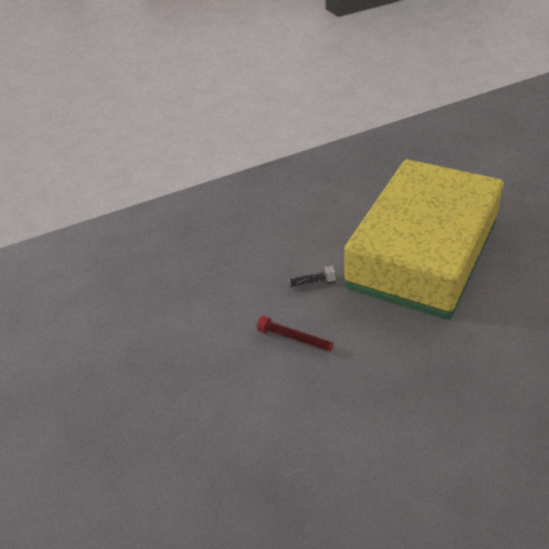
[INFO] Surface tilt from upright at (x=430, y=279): 2 deg
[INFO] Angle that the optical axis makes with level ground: 42 deg
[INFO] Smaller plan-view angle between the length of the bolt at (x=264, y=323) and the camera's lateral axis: 27 deg
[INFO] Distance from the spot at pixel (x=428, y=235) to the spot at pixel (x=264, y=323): 10.7 cm
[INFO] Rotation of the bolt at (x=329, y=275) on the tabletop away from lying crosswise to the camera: 12 deg
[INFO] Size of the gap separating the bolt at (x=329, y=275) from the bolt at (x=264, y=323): 3.0 cm
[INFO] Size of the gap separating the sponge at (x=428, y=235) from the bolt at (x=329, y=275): 0.5 cm
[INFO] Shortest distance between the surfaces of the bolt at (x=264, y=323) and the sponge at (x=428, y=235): 4.5 cm
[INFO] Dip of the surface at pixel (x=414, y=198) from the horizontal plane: 0 deg
